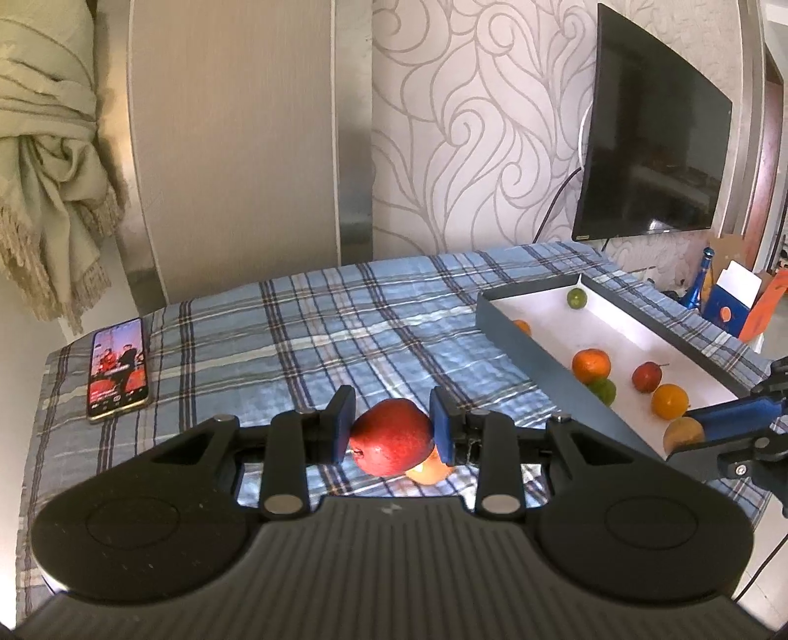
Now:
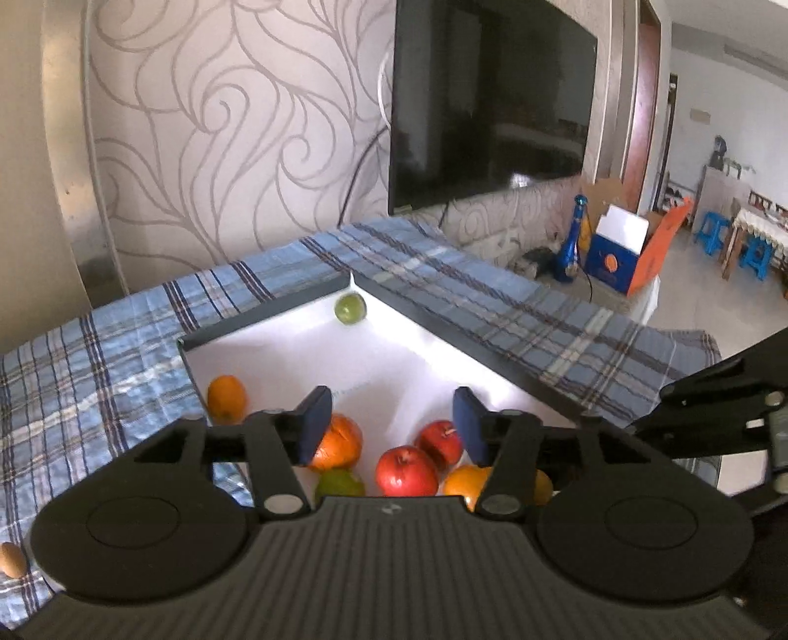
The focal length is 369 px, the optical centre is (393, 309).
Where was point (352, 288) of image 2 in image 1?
[579, 285]
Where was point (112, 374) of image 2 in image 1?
[397, 311]
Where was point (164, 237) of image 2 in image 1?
[403, 220]
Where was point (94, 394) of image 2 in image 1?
[384, 322]
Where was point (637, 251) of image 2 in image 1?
[748, 307]
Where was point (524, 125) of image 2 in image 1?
[673, 179]
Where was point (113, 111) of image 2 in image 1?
[382, 109]
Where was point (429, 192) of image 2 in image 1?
[602, 226]
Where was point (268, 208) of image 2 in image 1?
[484, 217]
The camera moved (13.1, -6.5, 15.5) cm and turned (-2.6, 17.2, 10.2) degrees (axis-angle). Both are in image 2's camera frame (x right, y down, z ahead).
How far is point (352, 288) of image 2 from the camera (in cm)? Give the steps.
In image 1: (579, 285)
Lens distortion: too large to triangulate
Depth by eye ≈ 34.3 cm
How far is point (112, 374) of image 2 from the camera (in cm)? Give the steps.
In image 1: (397, 311)
Lens distortion: too large to triangulate
Depth by eye ≈ 25.8 cm
